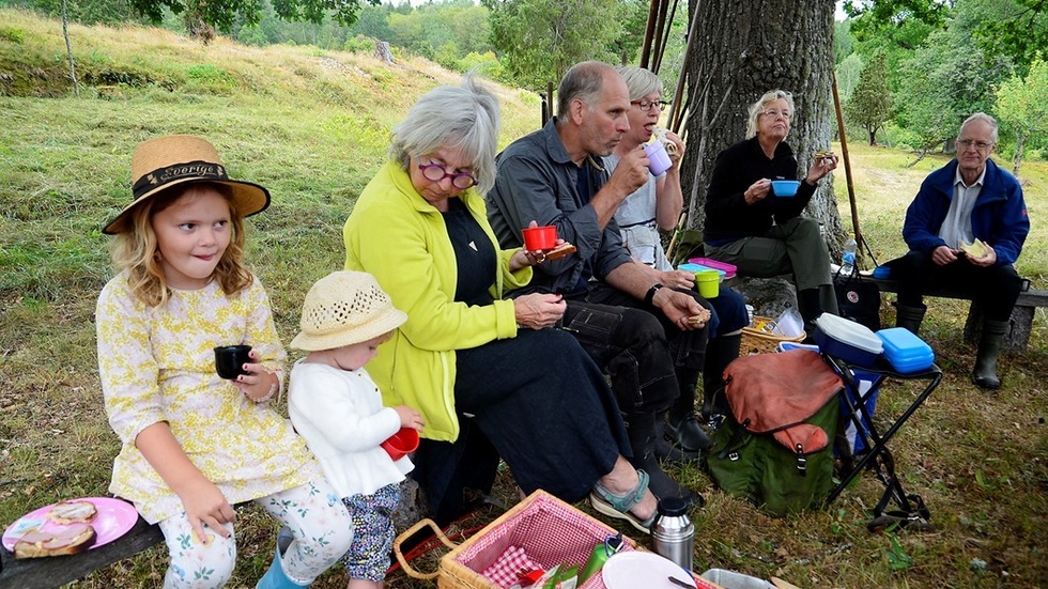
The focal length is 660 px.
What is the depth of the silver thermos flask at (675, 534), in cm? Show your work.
Edges: (678, 497), (675, 563)
True size ≈ 22.1 cm
Apparent size = √((678 − 675)² + (563 − 497)²) = 66 px
Distance = focal length × true size / apparent size = 660 × 22.1 / 66 = 221.0 cm
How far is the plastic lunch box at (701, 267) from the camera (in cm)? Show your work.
Edges: (680, 264), (732, 277)
True size ≈ 28.6 cm
Apparent size = √((732 − 680)² + (277 − 264)²) = 54 px
Distance = focal length × true size / apparent size = 660 × 28.6 / 54 = 349.6 cm
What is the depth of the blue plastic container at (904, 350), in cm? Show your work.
Edges: (882, 352), (933, 352)
True size ≈ 20.4 cm
Apparent size = 933 − 882 = 51 px
Distance = focal length × true size / apparent size = 660 × 20.4 / 51 = 264.0 cm
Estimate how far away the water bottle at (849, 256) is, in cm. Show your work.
Edges: (851, 237), (847, 275)
True size ≈ 29.2 cm
Apparent size = √((851 − 847)² + (275 − 237)²) = 38 px
Distance = focal length × true size / apparent size = 660 × 29.2 / 38 = 507.2 cm
